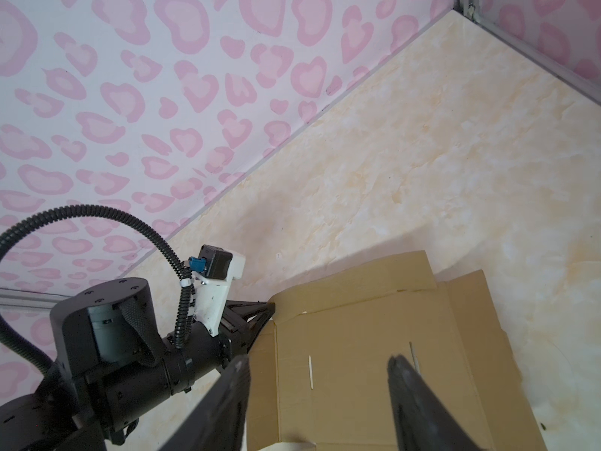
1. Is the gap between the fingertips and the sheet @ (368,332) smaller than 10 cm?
no
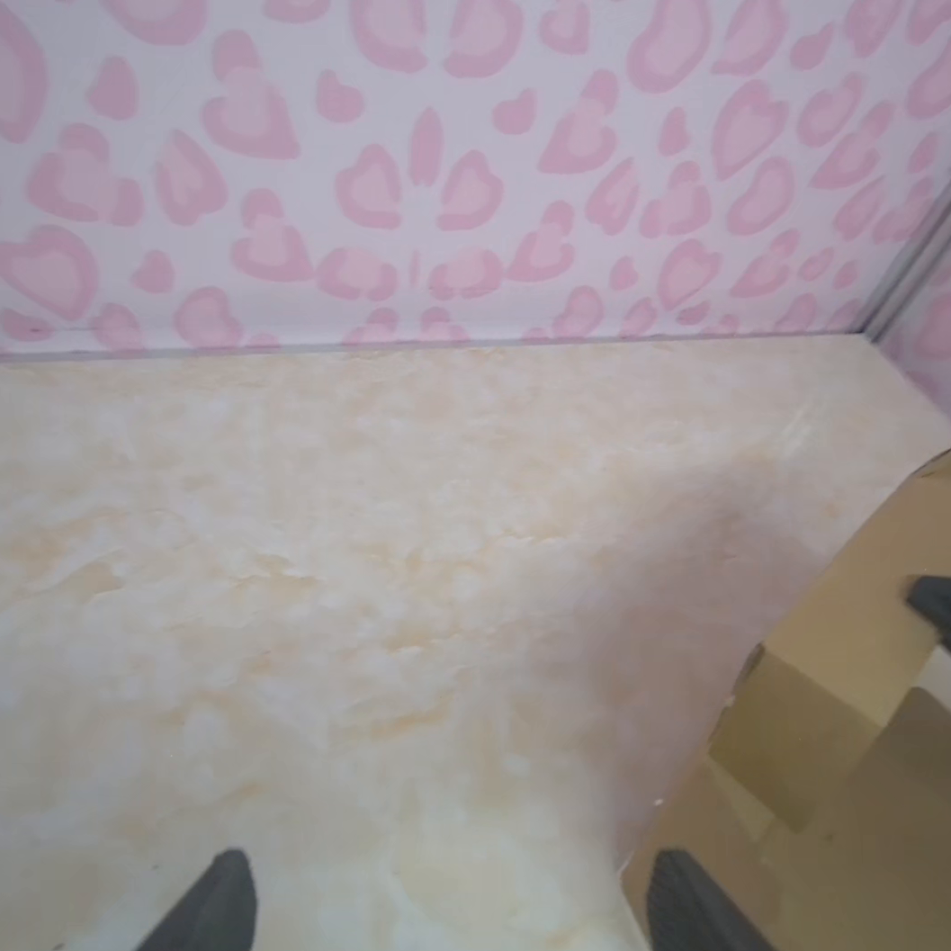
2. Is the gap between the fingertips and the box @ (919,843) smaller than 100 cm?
yes
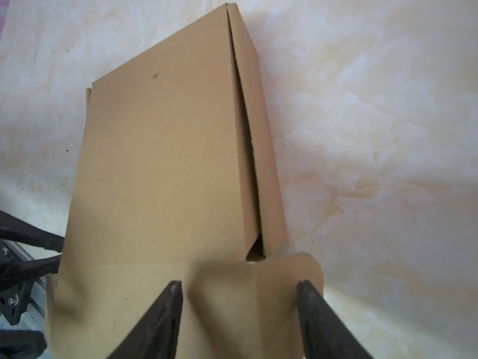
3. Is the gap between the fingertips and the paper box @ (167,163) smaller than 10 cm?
yes
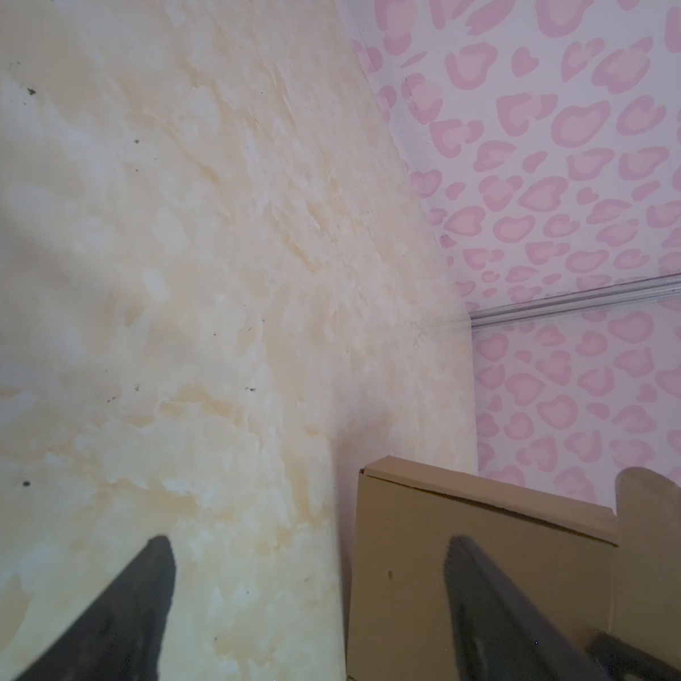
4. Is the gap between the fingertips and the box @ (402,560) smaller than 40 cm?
yes
